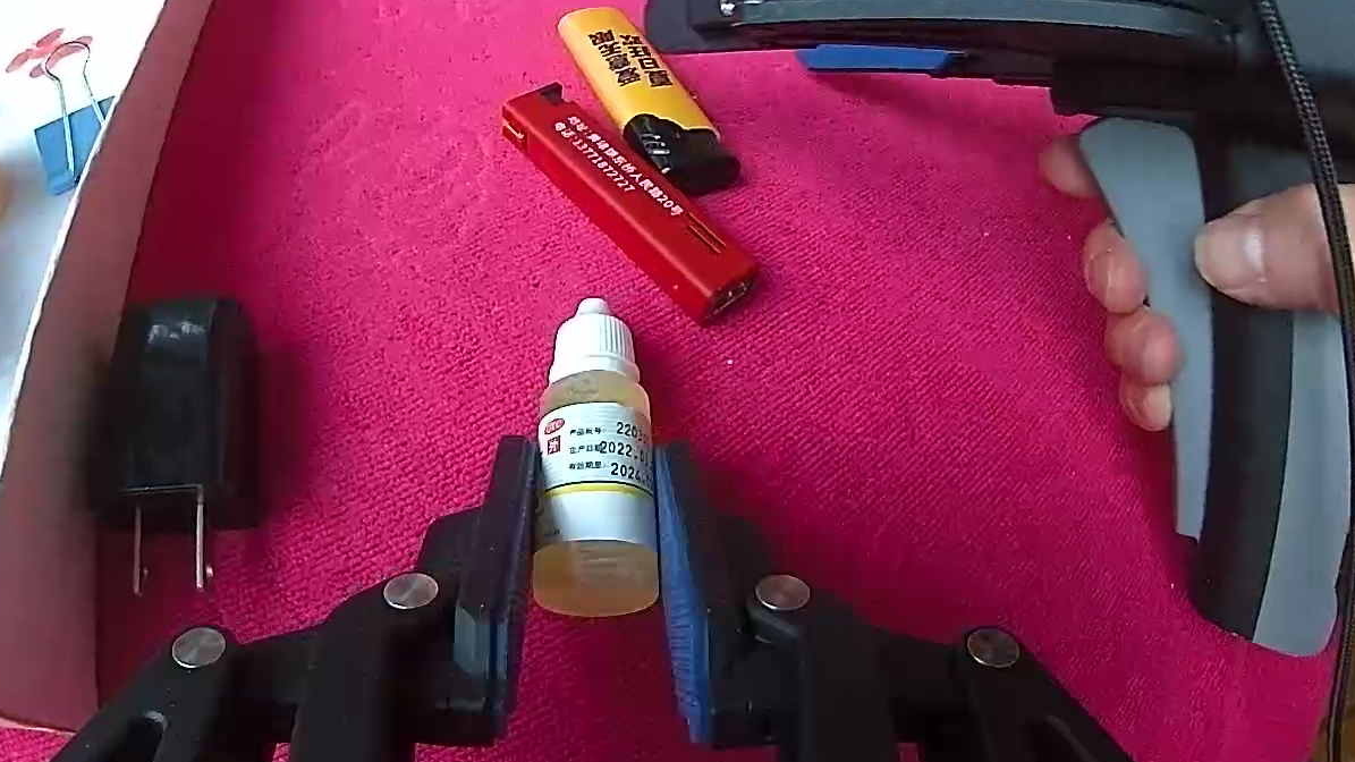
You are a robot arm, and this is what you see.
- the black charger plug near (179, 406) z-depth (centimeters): 10.6
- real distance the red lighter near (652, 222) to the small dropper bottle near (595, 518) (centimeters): 7.6
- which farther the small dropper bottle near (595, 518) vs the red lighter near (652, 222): red lighter
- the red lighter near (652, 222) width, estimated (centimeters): 1.9
